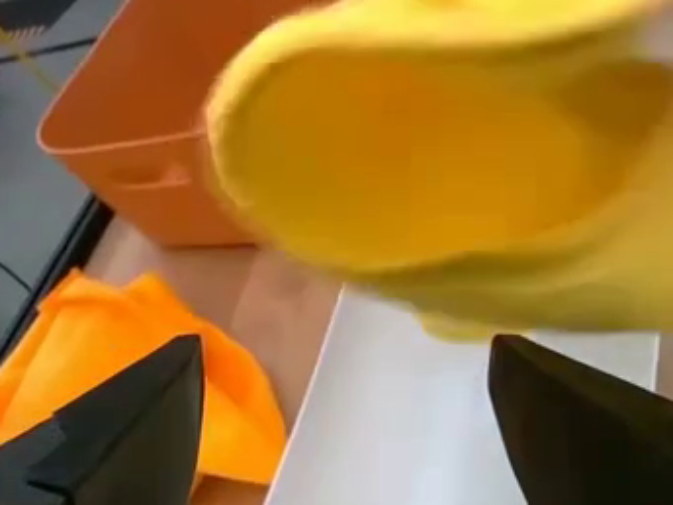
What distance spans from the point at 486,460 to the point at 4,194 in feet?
8.22

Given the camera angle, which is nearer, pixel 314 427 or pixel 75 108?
pixel 314 427

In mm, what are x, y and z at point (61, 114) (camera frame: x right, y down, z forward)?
(-197, -99, 442)

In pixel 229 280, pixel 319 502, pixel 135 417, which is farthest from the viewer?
pixel 229 280

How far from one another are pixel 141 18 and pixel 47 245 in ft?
5.69

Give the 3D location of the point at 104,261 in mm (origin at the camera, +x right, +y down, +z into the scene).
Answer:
(-189, 7, 503)

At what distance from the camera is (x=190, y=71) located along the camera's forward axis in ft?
1.92

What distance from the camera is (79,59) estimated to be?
2.98m

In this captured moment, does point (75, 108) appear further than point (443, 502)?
Yes

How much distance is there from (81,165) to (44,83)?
2815 mm

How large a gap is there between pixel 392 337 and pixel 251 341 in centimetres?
10.0

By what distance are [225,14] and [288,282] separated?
0.30 m

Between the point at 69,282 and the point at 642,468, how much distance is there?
1.404 feet

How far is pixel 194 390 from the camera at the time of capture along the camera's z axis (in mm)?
94

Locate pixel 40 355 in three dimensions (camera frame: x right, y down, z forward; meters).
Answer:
(-0.192, 0.067, 0.396)

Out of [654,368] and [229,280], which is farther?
[229,280]

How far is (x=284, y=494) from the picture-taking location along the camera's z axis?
24.3 cm

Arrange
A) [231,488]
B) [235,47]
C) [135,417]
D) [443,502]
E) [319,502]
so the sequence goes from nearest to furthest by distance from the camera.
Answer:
[135,417] → [319,502] → [443,502] → [231,488] → [235,47]

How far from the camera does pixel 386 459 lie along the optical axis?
31.5 cm

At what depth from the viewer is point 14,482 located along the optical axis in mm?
58

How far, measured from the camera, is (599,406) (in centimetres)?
7.9

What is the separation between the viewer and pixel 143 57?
0.53 m

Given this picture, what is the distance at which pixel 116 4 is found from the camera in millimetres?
3245
